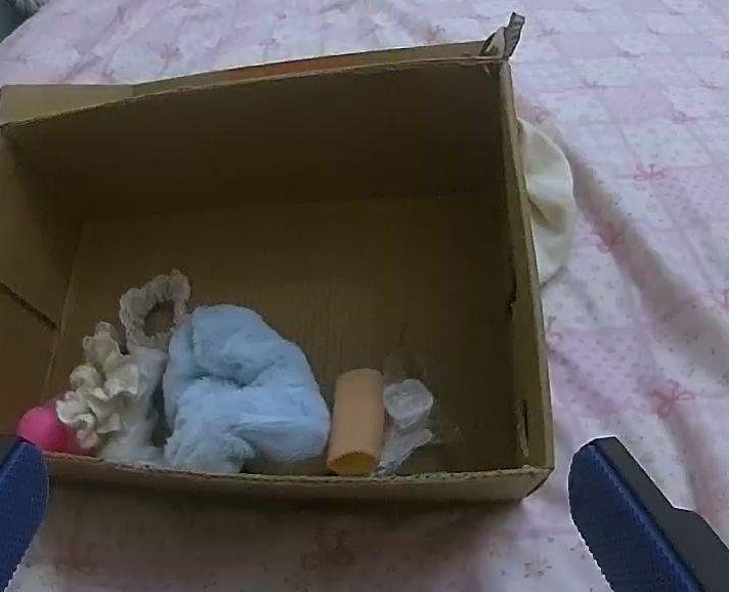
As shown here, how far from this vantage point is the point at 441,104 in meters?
0.296

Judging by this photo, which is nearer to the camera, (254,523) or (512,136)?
(512,136)

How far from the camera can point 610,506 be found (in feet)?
0.312

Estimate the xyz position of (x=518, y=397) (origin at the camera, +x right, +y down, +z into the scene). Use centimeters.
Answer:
(6.9, 4.6, 27.5)

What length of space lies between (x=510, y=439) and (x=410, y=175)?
0.507 ft

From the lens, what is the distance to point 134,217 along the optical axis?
1.296 ft

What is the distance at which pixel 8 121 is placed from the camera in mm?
324

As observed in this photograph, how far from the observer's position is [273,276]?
1.176 ft

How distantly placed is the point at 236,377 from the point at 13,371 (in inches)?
5.80

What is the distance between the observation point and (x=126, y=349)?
34.9 cm

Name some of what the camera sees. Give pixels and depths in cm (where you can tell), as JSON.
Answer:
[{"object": "clear crumpled wrapper", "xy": [409, 411]}, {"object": "pink ball", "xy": [48, 428], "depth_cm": 29.8}, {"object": "open cardboard box", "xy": [529, 272], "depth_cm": 22.8}, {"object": "tan cylinder", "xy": [357, 421], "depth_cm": 26.8}, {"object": "fluffy light-blue scrunchie", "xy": [243, 387], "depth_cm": 28.8}]

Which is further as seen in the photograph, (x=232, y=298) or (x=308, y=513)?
(x=232, y=298)

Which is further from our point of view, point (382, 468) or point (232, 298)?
point (232, 298)

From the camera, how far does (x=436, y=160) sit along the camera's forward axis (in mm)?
336

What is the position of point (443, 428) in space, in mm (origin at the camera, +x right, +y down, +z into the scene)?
(39, 64, 299)

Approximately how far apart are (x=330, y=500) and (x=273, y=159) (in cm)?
18.4

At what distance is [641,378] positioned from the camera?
12.67 inches

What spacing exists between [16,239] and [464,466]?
10.99 inches
